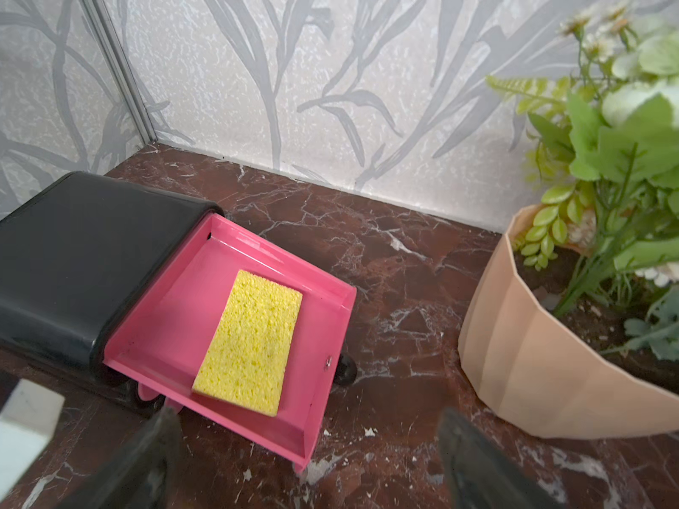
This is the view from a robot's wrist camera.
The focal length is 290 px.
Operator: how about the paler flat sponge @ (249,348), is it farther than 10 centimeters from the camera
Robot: yes
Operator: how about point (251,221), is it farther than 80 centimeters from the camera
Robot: no
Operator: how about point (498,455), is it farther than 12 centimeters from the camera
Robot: no
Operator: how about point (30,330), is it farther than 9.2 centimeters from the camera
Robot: yes
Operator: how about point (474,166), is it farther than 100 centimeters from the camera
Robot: no
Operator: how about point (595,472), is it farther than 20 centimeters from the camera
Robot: yes
